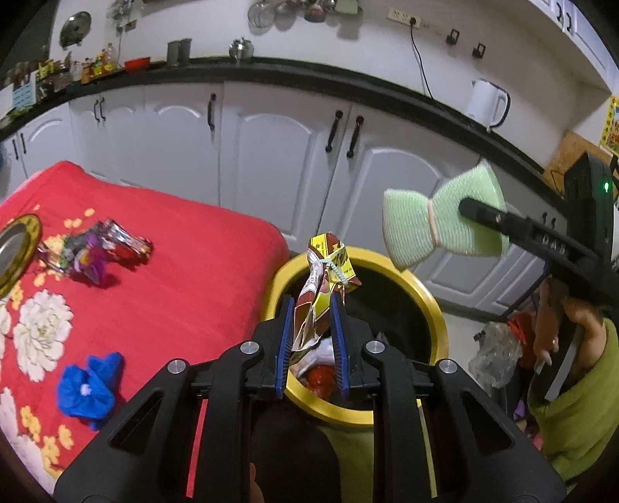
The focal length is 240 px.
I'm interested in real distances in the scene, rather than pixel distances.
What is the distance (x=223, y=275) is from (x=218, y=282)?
0.033ft

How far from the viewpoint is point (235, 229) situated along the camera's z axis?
0.950ft

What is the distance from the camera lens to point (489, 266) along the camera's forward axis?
71.5 cm

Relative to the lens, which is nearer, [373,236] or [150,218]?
[150,218]

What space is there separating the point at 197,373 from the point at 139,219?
0.278m

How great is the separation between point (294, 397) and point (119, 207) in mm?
337

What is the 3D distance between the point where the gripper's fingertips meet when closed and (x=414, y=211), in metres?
0.141

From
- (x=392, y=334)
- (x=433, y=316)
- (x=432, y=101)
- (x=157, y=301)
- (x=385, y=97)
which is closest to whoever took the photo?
(x=157, y=301)

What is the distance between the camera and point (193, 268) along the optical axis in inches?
9.07

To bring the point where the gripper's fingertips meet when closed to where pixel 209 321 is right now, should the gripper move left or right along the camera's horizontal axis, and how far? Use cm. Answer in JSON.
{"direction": "left", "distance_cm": 9.0}

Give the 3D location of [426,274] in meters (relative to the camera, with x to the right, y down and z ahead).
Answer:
(0.443, 0.105, 0.824)

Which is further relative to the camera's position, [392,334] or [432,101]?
[432,101]

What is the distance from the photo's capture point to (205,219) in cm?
28.7

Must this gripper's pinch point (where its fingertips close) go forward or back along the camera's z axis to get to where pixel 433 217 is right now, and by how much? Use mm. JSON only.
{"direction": "forward", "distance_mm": 62}

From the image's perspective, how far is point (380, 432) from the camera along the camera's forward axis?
49 mm

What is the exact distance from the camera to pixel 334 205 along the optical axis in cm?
74.7

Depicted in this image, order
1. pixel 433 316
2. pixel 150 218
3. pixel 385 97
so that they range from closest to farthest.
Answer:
1. pixel 150 218
2. pixel 433 316
3. pixel 385 97

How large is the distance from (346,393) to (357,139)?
0.632 metres

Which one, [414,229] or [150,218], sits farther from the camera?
[150,218]

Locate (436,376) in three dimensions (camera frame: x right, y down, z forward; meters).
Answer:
(0.041, 0.042, 0.061)

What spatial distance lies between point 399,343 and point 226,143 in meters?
0.732

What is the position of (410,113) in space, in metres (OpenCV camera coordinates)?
(0.252, -0.331, 0.490)

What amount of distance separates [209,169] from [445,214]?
798 mm

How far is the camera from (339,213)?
0.762m

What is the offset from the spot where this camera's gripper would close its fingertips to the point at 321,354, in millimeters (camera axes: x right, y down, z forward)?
(23, 175, 298)

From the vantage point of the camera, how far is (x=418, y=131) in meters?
0.524

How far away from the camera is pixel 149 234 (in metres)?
0.246
